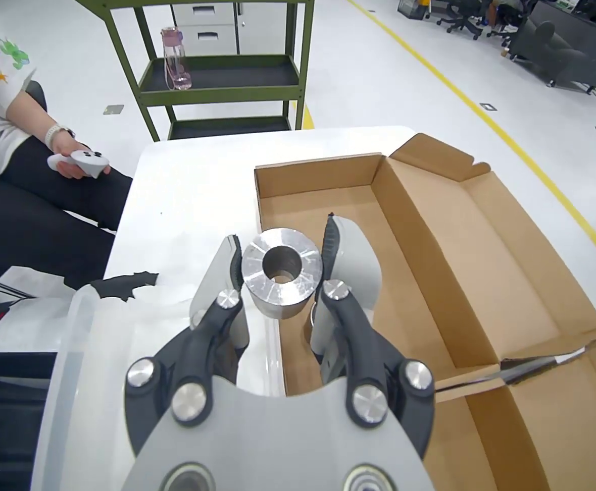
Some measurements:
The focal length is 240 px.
> Check which of point (x=86, y=158) and point (x=452, y=6) is farther from the camera.
point (x=452, y=6)
> How far is it from point (x=511, y=246) over to point (x=452, y=6)? Report lengths in inches. No need to be exact.
156in
> Camera-to-point (x=540, y=306) range? Report lengths in inches. No need to be exact.
About 13in from the camera.
